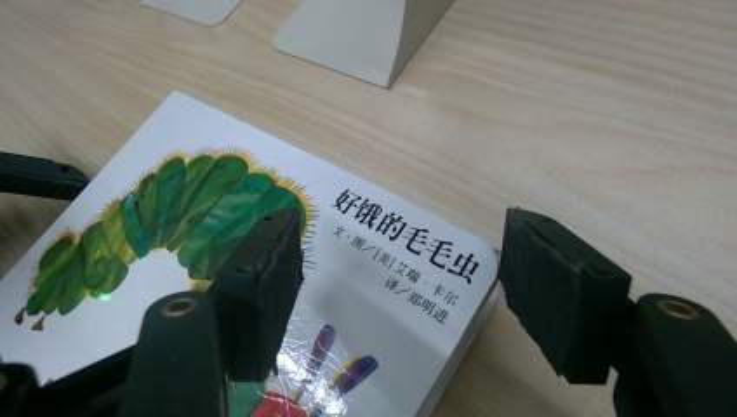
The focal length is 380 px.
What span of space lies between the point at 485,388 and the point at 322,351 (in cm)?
5.3

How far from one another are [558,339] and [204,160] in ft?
0.50

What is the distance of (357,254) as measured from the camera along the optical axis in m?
0.13

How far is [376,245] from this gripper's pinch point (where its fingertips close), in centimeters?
2.3

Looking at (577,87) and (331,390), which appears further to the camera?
(577,87)

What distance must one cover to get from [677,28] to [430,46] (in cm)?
10.0

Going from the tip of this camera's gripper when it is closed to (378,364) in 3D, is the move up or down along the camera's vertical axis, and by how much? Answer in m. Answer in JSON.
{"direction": "down", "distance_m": 0.042}

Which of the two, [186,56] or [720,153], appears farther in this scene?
[186,56]

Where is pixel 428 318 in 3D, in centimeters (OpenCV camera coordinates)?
(1.9, 3.5, 12.0)

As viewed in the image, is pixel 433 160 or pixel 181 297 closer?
pixel 181 297

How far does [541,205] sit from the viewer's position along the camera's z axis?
13.7 cm

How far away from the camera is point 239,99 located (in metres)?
0.20

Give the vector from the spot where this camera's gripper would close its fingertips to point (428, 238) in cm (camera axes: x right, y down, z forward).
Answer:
(1.2, 0.4, 1.8)

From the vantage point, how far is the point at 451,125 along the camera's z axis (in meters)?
0.16

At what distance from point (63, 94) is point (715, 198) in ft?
1.14

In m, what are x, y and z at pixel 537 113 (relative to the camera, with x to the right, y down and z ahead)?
(0.069, -0.038, 0.153)

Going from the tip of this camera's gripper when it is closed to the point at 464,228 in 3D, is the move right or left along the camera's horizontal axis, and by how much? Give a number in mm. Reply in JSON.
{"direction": "right", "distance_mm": 27}

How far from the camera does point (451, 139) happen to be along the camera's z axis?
0.16 m

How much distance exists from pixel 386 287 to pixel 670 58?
144mm

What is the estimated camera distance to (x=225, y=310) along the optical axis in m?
0.07

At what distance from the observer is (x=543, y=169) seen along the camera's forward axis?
0.14 meters

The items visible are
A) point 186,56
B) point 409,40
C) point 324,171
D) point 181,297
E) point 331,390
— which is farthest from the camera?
point 186,56

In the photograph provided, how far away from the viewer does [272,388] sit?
0.337 ft

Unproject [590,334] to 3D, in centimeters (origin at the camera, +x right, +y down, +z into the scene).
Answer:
(4.0, 2.3, 6.8)

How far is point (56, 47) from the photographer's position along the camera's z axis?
274 millimetres

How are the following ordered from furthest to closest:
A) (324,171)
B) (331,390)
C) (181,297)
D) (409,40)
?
(409,40)
(324,171)
(331,390)
(181,297)

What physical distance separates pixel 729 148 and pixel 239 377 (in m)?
0.17
